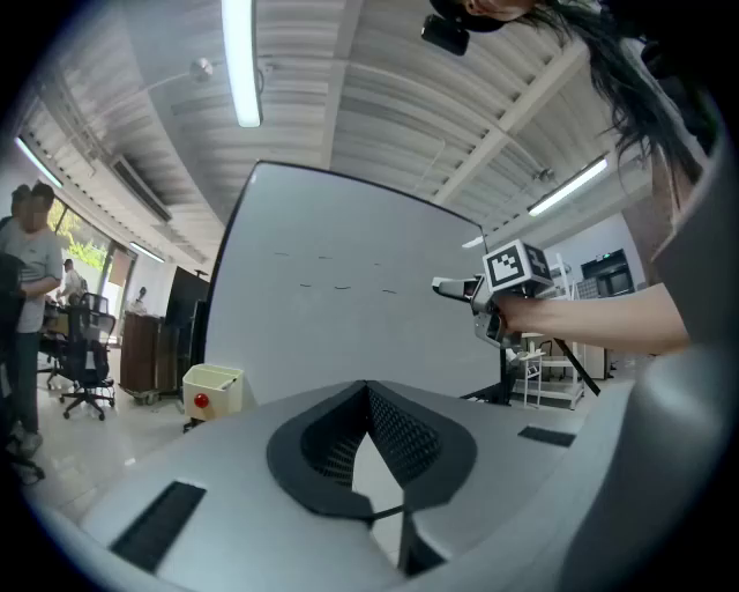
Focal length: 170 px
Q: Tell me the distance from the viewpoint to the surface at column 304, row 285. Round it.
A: 19 inches.
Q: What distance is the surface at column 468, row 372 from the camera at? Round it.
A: 25 inches.
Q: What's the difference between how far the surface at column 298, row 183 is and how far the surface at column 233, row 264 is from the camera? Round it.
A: 5 inches.
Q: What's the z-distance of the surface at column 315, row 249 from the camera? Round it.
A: 20 inches.
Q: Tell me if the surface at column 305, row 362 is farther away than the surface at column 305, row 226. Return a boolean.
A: False
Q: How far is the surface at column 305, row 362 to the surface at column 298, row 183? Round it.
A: 24 inches.
